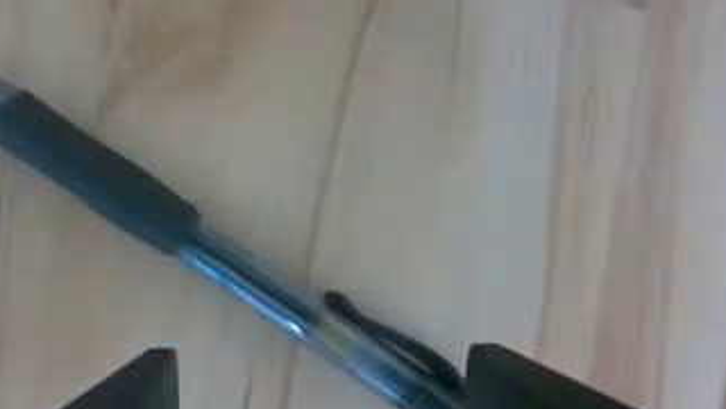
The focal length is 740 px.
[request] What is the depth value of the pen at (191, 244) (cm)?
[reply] Estimated at 14.1 cm.
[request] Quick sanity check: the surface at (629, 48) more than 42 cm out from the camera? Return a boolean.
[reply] false
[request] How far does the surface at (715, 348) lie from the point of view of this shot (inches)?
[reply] Looks like 8.2 in.
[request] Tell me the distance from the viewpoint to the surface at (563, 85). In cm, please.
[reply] That's 18.2 cm.
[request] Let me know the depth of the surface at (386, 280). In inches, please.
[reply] Roughly 6.5 in from the viewpoint.
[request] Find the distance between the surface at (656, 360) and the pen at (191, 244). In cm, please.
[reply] Approximately 12.7 cm.
